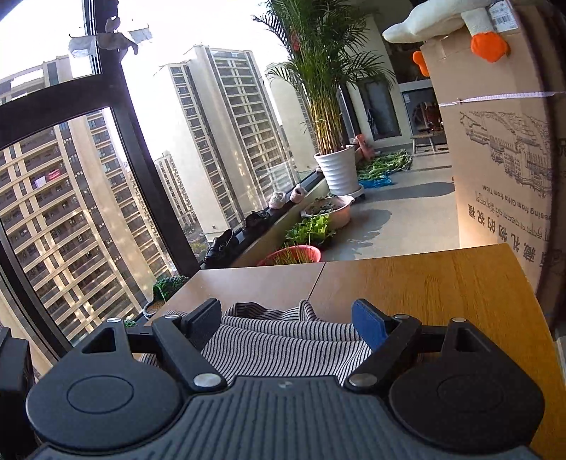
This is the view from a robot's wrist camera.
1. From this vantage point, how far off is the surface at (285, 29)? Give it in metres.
roughly 1.69 m
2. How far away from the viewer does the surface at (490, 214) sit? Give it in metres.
roughly 0.60 m
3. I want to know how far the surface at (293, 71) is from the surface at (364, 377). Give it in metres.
roughly 2.25 m
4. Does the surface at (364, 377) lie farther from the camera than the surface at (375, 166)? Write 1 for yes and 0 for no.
0
